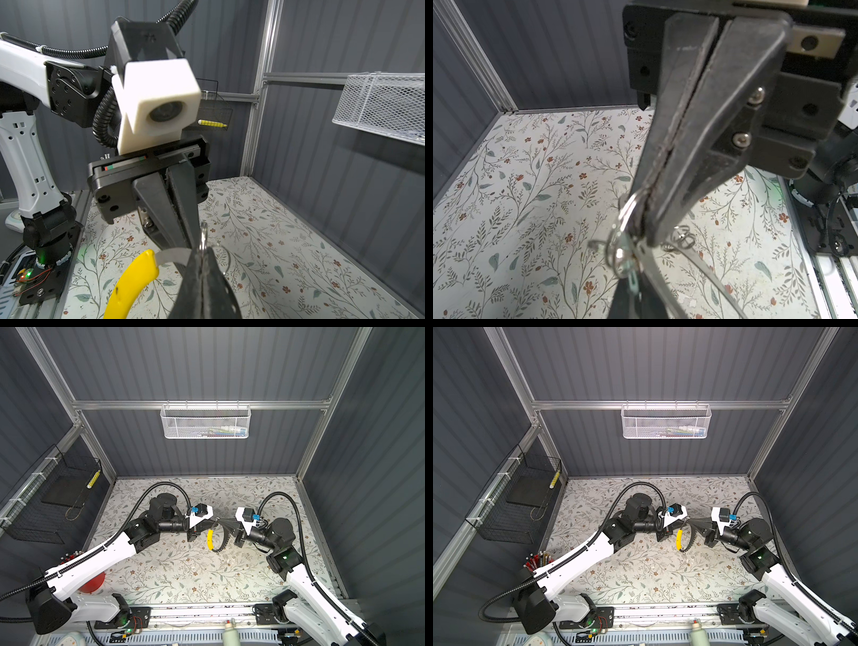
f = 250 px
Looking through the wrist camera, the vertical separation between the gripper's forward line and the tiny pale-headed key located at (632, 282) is 12 millimeters up.
